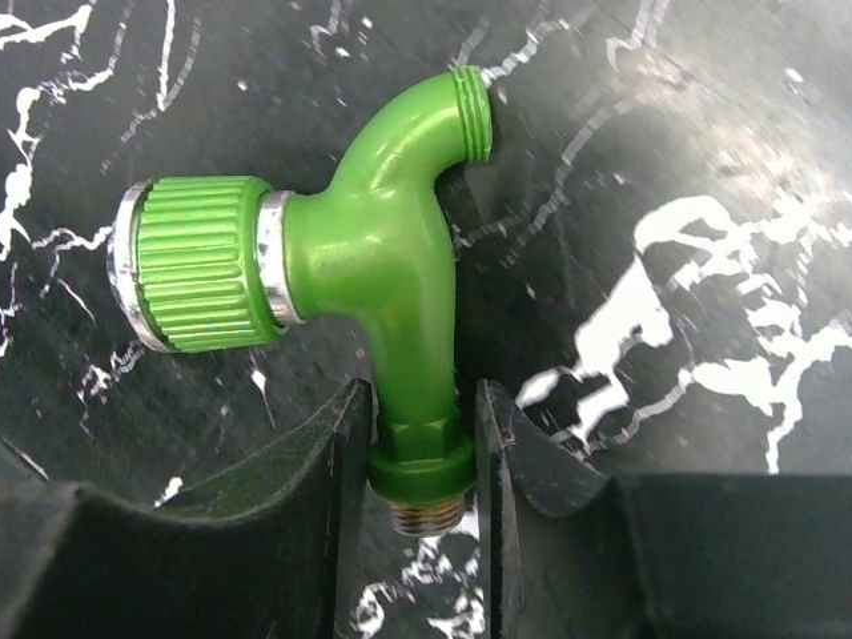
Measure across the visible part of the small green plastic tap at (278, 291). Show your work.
Actual size ≈ 7.3 cm
Edge pixels: (113, 283), (455, 301)
Size in pixels = √((455 − 113)² + (301 − 283)²) = 342 px
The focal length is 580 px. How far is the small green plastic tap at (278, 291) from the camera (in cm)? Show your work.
Distance = focal length × actual size / size in pixels = 580 × 7.3 / 342 = 12.4 cm
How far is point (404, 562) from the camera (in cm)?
17.6
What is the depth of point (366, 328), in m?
0.13
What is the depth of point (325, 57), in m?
0.14
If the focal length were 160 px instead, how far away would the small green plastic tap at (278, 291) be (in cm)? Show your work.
Distance = focal length × actual size / size in pixels = 160 × 7.3 / 342 = 3.4 cm
